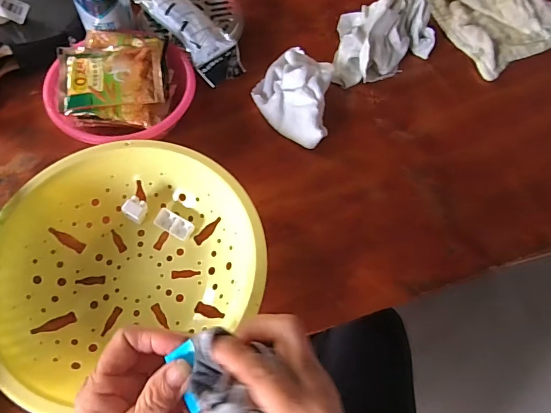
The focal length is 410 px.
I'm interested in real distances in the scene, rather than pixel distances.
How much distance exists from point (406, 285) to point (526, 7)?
1.557 feet

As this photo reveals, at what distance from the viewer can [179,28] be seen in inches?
19.76

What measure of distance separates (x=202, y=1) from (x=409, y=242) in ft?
1.386

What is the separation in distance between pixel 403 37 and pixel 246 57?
0.217 metres

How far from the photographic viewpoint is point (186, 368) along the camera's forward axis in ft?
0.832

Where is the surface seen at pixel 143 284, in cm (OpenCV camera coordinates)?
(-13.7, 8.0, 42.0)

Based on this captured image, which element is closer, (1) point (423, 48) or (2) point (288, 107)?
(2) point (288, 107)

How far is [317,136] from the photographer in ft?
1.572

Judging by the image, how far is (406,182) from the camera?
495mm

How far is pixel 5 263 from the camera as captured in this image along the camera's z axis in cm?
37.2

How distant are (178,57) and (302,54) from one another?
0.169 meters

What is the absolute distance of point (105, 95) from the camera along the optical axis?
441 mm

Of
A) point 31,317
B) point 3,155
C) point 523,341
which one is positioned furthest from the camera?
point 523,341

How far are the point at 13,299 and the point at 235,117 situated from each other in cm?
31.1

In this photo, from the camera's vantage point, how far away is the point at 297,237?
455 mm

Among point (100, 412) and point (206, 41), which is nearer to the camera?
point (100, 412)

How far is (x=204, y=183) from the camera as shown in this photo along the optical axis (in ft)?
1.410

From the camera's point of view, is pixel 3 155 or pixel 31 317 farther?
pixel 3 155

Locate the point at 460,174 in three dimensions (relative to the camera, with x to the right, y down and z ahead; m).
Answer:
(0.220, -0.039, 0.492)

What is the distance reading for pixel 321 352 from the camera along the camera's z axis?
1.904 feet

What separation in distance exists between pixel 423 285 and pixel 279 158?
21.5 centimetres

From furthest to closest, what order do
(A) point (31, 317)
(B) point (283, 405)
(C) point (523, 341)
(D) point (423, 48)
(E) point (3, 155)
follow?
(C) point (523, 341)
(D) point (423, 48)
(E) point (3, 155)
(A) point (31, 317)
(B) point (283, 405)

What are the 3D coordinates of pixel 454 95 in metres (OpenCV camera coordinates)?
(0.242, -0.151, 0.552)
